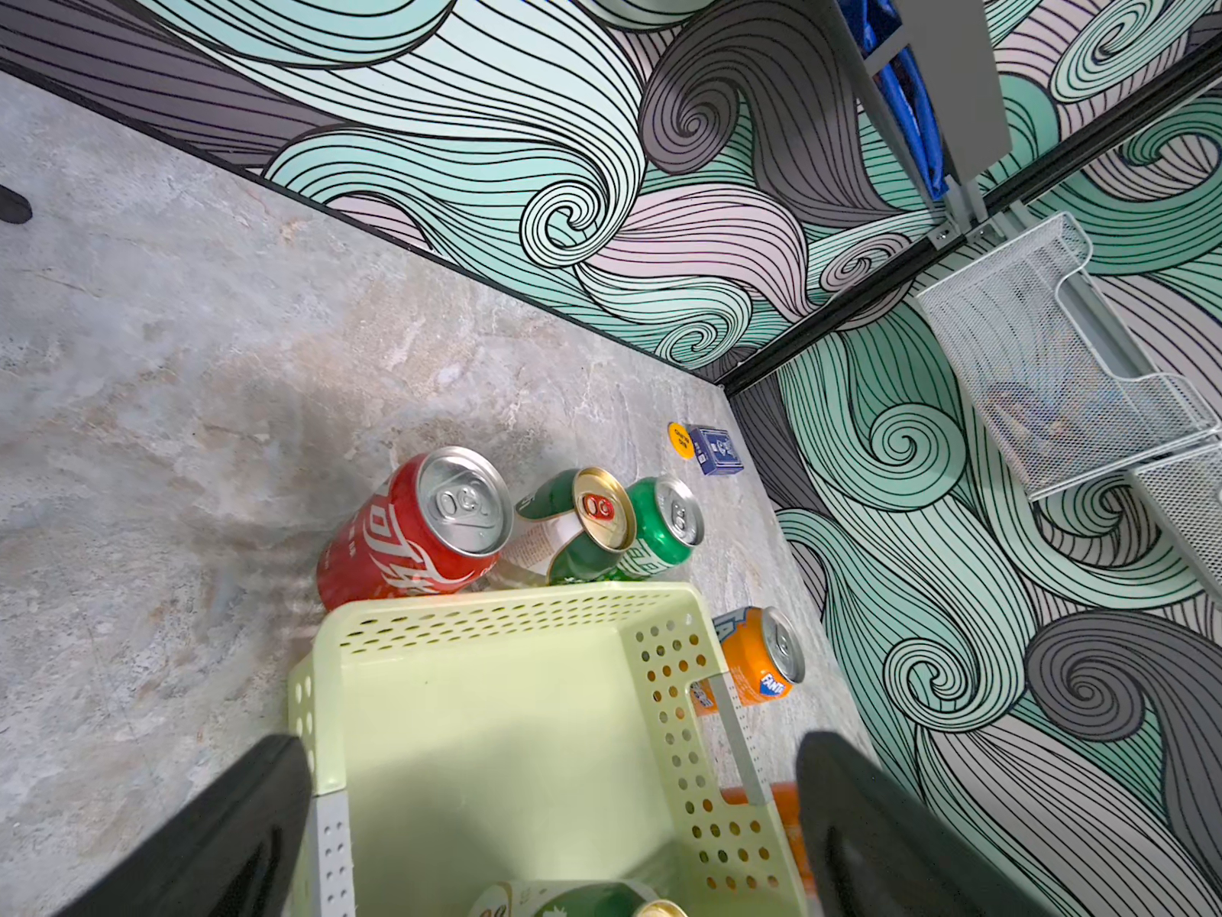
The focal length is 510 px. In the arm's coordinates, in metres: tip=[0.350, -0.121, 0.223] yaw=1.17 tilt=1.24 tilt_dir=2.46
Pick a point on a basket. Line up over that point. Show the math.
Basket: pixel (496, 727)
Where the gripper would land: (247, 845)
Error right in the image ≈ 0.126 m
Error up in the image ≈ 0.063 m
Image right, in the arm's axes = (cos(yaw), sin(yaw)) = (cos(1.17), sin(1.17)) = (0.390, 0.921)
Image up, in the arm's axes = (-sin(yaw), cos(yaw)) = (-0.921, 0.390)
Move = error right × image right + error up × image up = 0.126 × (0.390, 0.921) + 0.063 × (-0.921, 0.390) = (-0.009, 0.141) m
Goal = tip + move = (0.350, -0.121) + (-0.009, 0.141) = (0.341, 0.020) m
Distance to move = √((-0.009)² + 0.141²) = 0.141 m
Already lined up (within 0.02 m)? 0.141 ≥ 0.02, so no
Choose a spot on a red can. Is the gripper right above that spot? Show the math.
Red can: pixel (419, 542)
Where the gripper would land: (247, 845)
Error right in the image ≈ 0.012 m
Error up in the image ≈ 0.100 m
Image right, in the arm's axes = (cos(yaw), sin(yaw)) = (cos(1.17), sin(1.17)) = (0.390, 0.921)
Image up, in the arm's axes = (-sin(yaw), cos(yaw)) = (-0.921, 0.390)
Move = error right × image right + error up × image up = 0.012 × (0.390, 0.921) + 0.100 × (-0.921, 0.390) = (-0.087, 0.050) m
Goal = tip + move = (0.350, -0.121) + (-0.087, 0.050) = (0.263, -0.071) m
Distance to move = √((-0.087)² + 0.050²) = 0.100 m
Lined up (within 0.02 m)? 0.100 ≥ 0.02, so no
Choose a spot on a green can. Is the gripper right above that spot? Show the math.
Green can: pixel (669, 513)
Where the gripper would land: (247, 845)
Error right in the image ≈ 0.189 m
Error up in the image ≈ 0.183 m
Image right, in the arm's axes = (cos(yaw), sin(yaw)) = (cos(1.17), sin(1.17)) = (0.390, 0.921)
Image up, in the arm's axes = (-sin(yaw), cos(yaw)) = (-0.921, 0.390)
Move = error right × image right + error up × image up = 0.189 × (0.390, 0.921) + 0.183 × (-0.921, 0.390) = (-0.095, 0.245) m
Goal = tip + move = (0.350, -0.121) + (-0.095, 0.245) = (0.255, 0.124) m
Distance to move = √((-0.095)² + 0.245²) = 0.263 m
Lined up (within 0.02 m)? 0.263 ≥ 0.02, so no
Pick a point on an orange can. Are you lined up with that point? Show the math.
Orange can: pixel (755, 632)
Where the gripper would land: (247, 845)
Error right in the image ≈ 0.280 m
Error up in the image ≈ 0.128 m
Image right, in the arm's axes = (cos(yaw), sin(yaw)) = (cos(1.17), sin(1.17)) = (0.390, 0.921)
Image up, in the arm's axes = (-sin(yaw), cos(yaw)) = (-0.921, 0.390)
Move = error right × image right + error up × image up = 0.280 × (0.390, 0.921) + 0.128 × (-0.921, 0.390) = (-0.009, 0.308) m
Goal = tip + move = (0.350, -0.121) + (-0.009, 0.308) = (0.341, 0.187) m
Distance to move = √((-0.009)² + 0.308²) = 0.308 m
Lined up (within 0.02 m)? 0.308 ≥ 0.02, so no
